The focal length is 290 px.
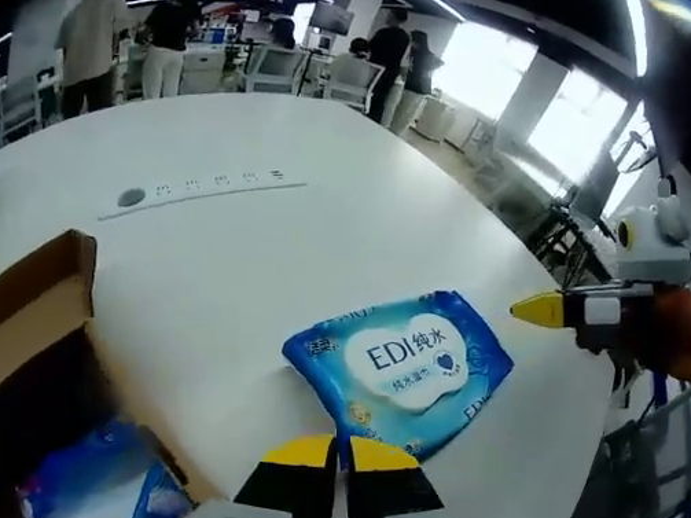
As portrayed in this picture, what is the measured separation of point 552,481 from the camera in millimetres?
179

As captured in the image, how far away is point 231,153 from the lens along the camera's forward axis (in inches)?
17.02

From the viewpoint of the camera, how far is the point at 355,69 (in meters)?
2.174

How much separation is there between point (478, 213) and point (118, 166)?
68.4 cm

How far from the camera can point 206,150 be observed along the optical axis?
0.421 m

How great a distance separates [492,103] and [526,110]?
1.711ft

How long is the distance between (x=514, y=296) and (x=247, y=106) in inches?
29.01

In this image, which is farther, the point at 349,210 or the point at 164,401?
the point at 349,210

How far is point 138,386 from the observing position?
153 millimetres

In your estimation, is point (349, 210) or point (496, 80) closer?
point (349, 210)

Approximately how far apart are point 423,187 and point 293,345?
468 mm

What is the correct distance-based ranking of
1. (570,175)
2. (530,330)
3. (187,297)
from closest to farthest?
1. (187,297)
2. (530,330)
3. (570,175)

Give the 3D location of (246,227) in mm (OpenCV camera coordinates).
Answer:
(-110, -37, 310)

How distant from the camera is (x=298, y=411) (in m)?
0.184

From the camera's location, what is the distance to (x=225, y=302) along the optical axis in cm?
23.2

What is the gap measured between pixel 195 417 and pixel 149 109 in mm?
736

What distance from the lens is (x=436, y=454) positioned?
0.185 metres

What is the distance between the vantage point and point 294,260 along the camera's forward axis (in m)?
0.295

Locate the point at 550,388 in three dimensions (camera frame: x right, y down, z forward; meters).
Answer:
(0.269, 0.155, 0.278)

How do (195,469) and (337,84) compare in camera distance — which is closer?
(195,469)

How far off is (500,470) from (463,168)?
11.815 ft

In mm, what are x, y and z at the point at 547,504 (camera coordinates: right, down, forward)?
(214, 240, 157)

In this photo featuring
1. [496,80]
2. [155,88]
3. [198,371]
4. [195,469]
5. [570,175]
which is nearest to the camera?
[195,469]
